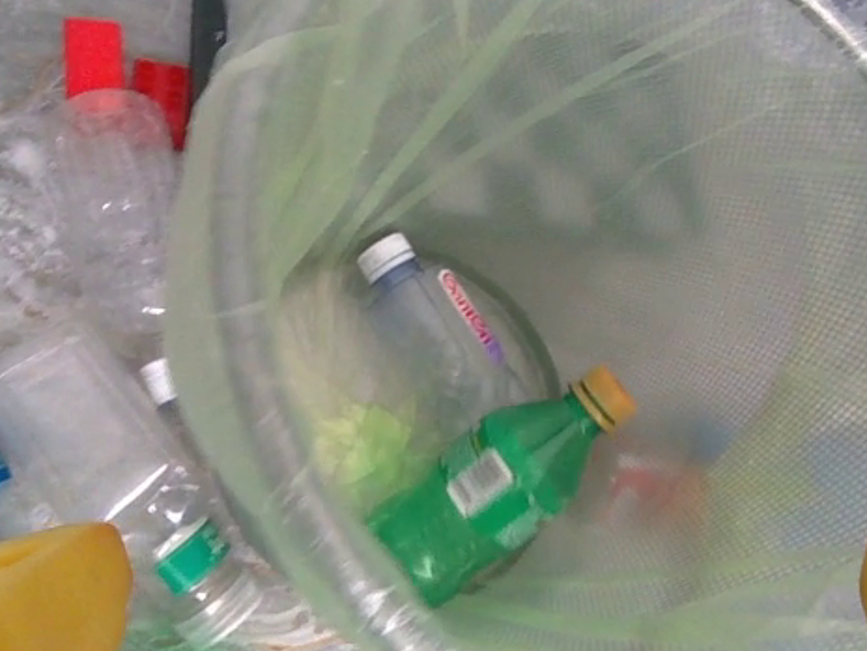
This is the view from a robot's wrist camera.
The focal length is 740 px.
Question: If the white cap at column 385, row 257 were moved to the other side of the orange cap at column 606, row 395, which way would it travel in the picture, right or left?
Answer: right

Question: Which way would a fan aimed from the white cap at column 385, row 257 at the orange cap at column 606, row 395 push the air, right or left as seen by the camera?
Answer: right

